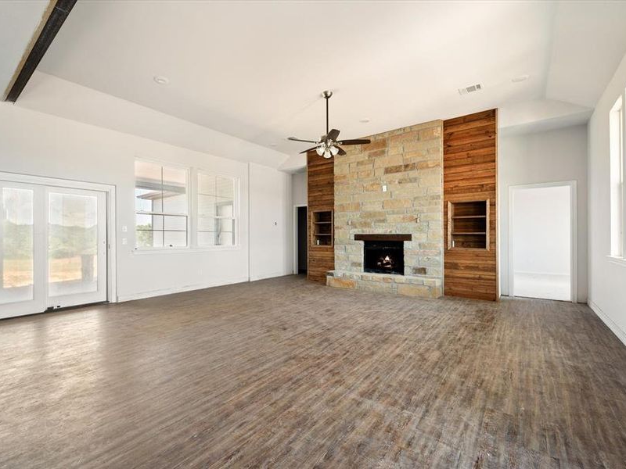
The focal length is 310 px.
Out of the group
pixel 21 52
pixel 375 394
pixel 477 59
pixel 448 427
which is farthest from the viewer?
pixel 477 59

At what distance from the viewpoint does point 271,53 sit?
3.68 metres

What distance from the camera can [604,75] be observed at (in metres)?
3.99

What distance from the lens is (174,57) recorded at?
12.1ft

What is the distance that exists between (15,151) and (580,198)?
922 centimetres

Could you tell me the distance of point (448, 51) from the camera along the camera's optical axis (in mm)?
3810

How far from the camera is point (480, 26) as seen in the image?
336 cm

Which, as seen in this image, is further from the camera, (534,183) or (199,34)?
(534,183)

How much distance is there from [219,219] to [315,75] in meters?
4.45

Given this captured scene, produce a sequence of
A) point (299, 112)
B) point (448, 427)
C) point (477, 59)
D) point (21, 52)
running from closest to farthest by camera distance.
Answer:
point (448, 427) < point (21, 52) < point (477, 59) < point (299, 112)

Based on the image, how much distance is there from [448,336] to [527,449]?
6.45 ft

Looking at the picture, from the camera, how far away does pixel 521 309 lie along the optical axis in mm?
5059

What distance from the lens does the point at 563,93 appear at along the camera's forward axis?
483 cm

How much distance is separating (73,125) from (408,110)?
19.0 feet

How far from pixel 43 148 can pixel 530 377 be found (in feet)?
22.6

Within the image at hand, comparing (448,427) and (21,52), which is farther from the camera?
(21,52)

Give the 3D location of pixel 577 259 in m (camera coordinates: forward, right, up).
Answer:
(5.67, 4.69, -0.45)

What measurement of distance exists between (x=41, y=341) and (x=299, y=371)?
10.1 ft

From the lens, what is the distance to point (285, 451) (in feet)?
5.47

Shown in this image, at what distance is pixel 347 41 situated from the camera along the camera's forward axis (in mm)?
3518

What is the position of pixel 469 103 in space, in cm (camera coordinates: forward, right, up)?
(542, 268, 227)

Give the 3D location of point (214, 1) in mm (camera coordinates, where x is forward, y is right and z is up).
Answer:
(2818, -927, 2188)

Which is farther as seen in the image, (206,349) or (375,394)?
(206,349)
